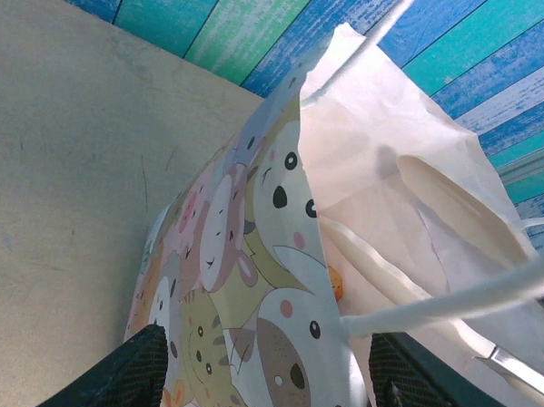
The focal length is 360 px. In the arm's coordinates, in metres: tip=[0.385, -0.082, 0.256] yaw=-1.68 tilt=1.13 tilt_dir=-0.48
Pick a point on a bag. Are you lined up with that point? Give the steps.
Bag: pixel (238, 283)
Where the gripper would land if lowered straight down: (74, 393)
Offset right in the picture ≈ 0.002 m
Offset up in the picture ≈ 0.022 m
Picture right, in the arm's axes = (cos(yaw), sin(yaw)) = (cos(-1.68), sin(-1.68)) = (-0.109, -0.994)
Picture up, in the arm's axes = (-sin(yaw), cos(yaw)) = (0.994, -0.109)
Move = offset right * picture right + offset up * picture up = 0.002 * (-0.109, -0.994) + 0.022 * (0.994, -0.109) = (0.022, -0.004) m
Goal = tip + move = (0.385, -0.082) + (0.022, -0.004) = (0.407, -0.086) m
Distance to move = sqrt(0.022^2 + (-0.004)^2) = 0.022 m
Lined up (within 0.02 m)? 0.022 >= 0.02, so no
